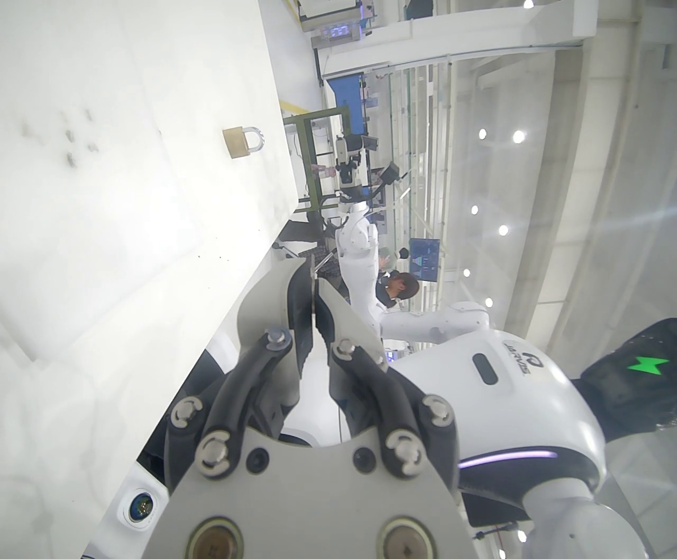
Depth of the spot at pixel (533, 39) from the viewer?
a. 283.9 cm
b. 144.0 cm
a

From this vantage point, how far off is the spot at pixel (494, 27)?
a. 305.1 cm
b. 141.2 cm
a

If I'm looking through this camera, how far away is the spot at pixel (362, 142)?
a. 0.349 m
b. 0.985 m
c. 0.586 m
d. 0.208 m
c

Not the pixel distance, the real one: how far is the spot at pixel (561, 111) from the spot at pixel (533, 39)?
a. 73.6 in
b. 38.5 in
b

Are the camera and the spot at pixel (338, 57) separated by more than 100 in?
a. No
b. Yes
b

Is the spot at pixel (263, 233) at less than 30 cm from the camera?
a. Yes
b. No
b

